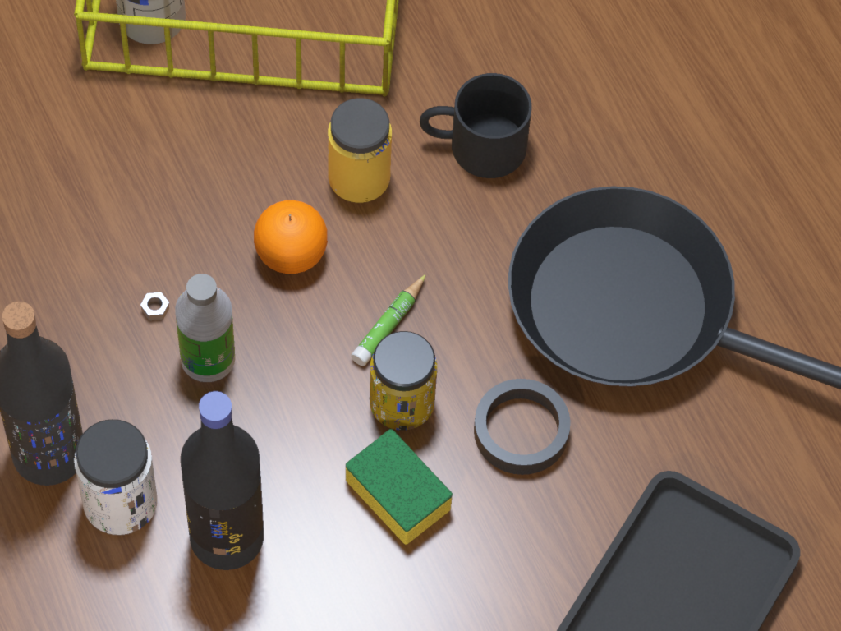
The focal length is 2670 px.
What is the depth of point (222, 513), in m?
2.578
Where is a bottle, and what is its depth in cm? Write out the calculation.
Pixel: (222, 488)
Opposite edges: (183, 485), (260, 476)
Apparent span = √((260 − 183)² + (485 − 476)²) = 78 px
Actual span ≈ 7.4 cm
Depth = focal length × actual span ÷ apparent span = 2670 × 7.4 ÷ 78 = 253.3 cm
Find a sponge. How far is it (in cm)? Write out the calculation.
Pixel: (398, 486)
Opposite edges: (364, 449), (433, 524)
Apparent span = √((433 − 364)² + (524 − 449)²) = 102 px
Actual span ≈ 10.4 cm
Depth = focal length × actual span ÷ apparent span = 2670 × 10.4 ÷ 102 = 272.2 cm
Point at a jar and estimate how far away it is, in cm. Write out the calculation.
Pixel: (402, 380)
Opposite edges: (369, 378), (435, 382)
Apparent span = √((435 − 369)² + (382 − 378)²) = 66 px
Actual span ≈ 6.7 cm
Depth = focal length × actual span ÷ apparent span = 2670 × 6.7 ÷ 66 = 271.0 cm
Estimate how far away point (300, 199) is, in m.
2.909
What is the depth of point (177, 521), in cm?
272.7
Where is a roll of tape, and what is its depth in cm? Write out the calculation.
Pixel: (525, 393)
Opposite edges: (516, 474), (527, 379)
Apparent span = √((527 − 516)² + (474 − 379)²) = 96 px
Actual span ≈ 10.3 cm
Depth = focal length × actual span ÷ apparent span = 2670 × 10.3 ÷ 96 = 286.5 cm
